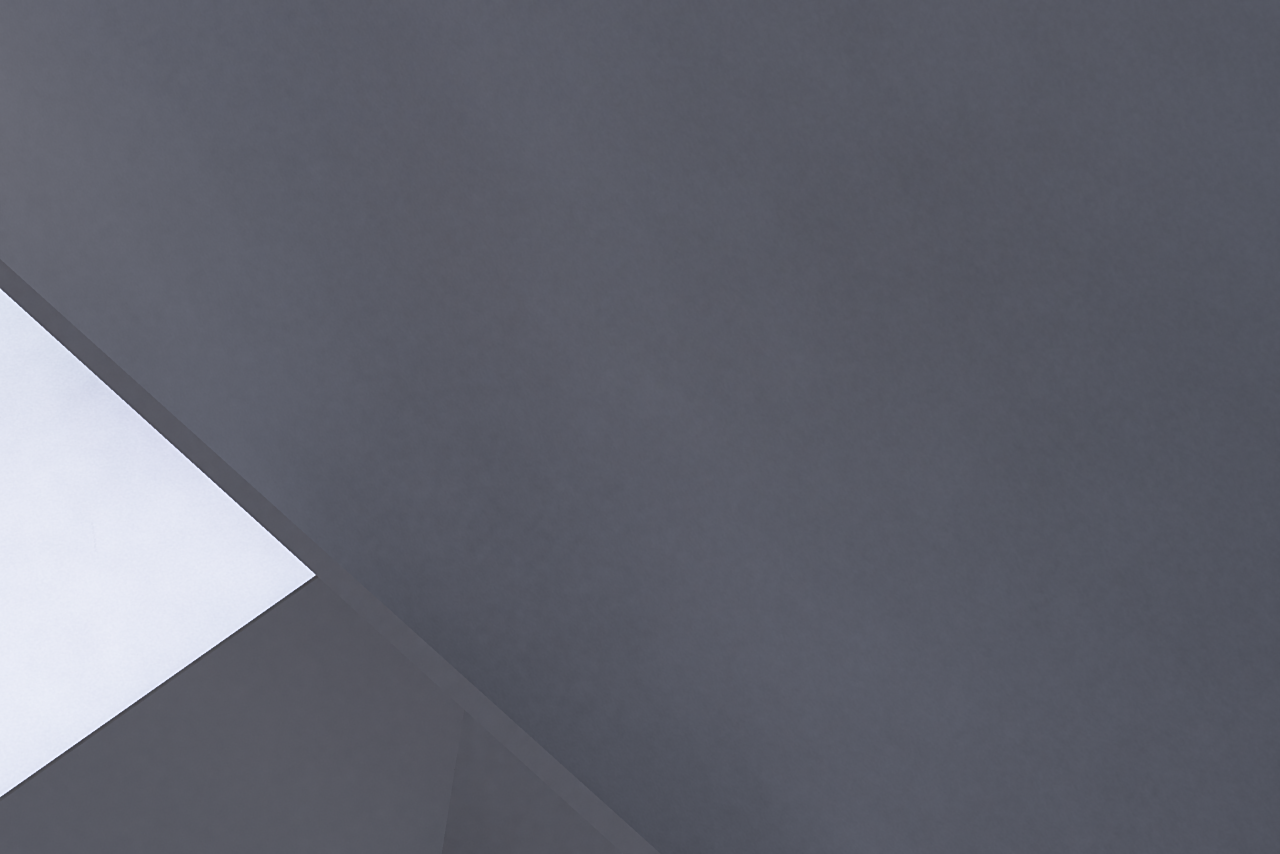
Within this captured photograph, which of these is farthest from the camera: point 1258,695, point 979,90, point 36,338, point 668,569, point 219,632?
point 36,338

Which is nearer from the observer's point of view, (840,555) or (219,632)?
(840,555)

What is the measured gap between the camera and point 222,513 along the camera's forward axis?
651 mm

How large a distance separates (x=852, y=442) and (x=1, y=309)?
0.37 meters

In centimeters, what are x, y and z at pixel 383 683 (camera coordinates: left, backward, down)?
(6.1, -61.3, 6.1)

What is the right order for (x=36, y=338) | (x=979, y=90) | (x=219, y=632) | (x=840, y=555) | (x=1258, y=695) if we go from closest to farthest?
(x=979, y=90) < (x=1258, y=695) < (x=840, y=555) < (x=219, y=632) < (x=36, y=338)

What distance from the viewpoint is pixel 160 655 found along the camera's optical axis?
2.038 feet

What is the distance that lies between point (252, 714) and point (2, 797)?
0.197 ft

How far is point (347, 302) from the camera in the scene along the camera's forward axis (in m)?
0.46

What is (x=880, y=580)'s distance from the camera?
0.39m

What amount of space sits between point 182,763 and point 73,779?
0.03 metres

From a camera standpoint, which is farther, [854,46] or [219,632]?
[219,632]

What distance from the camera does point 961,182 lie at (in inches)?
13.00

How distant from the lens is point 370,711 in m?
0.61

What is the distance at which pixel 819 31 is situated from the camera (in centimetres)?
33.4

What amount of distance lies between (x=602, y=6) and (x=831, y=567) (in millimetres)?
93

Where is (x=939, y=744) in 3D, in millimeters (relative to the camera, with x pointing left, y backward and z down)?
(-46, -398, 49)

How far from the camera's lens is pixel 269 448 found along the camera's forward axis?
1.664ft

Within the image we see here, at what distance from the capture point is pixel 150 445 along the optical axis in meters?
0.66

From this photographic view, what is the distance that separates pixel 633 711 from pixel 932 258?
0.474 ft

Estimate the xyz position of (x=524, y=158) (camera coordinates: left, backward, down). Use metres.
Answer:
(0.018, -0.396, -0.041)

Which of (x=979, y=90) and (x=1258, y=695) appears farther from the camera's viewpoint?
(x=1258, y=695)

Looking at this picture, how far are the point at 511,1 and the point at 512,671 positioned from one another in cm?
15.2
